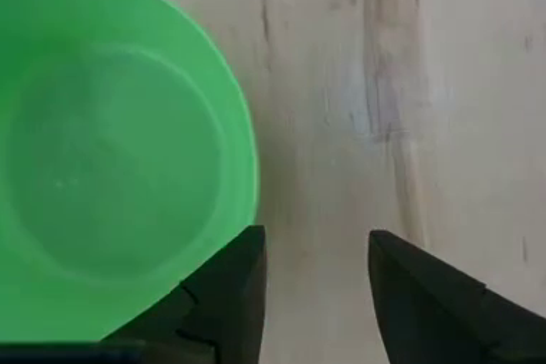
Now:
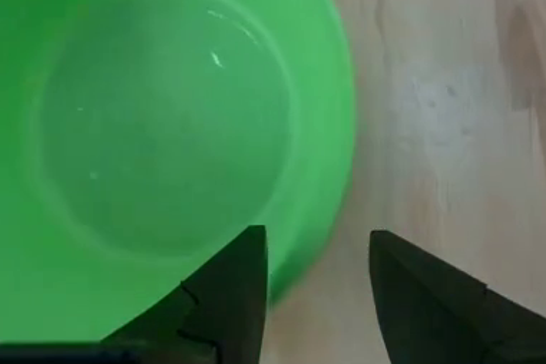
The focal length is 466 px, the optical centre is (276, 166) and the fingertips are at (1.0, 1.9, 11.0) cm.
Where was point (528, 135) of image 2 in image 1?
[385, 164]
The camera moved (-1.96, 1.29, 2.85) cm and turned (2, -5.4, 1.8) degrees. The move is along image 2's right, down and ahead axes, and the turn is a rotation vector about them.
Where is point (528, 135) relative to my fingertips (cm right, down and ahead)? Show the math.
Same point in image 1: (385, 164)
Lens distortion: small
With the camera's turn undone = (385, 164) rotated by (-2, 5.4, -1.8) degrees = (433, 176)
Shift in x = 433 - 528 = -95 px
Pixels from centre = 433 - 276 = 157 px
Depth = (focal length * move right - pixels from centre * move ahead) / shift = (466 * (-1.96) - 157 * 2.85) / (-95) = (-913.36 - 447.45) / (-95) = -1360.81 / (-95) = 14.3 cm
Right of the camera = (x - centre x) * depth / focal length = (528 - 276) * 14.3 / 466 = 7.7 cm
Down from the camera = (y - centre y) * depth / focal length = (135 - 166) * 14.3 / 466 = -1.0 cm
From the fingertips = (right, down, depth) - fingertips = (7.7, -1.0, 14.3) - (1.0, 1.9, 11.0) = (6.7, -2.9, 3.3) cm
Would closing now pinch that exact spot? no
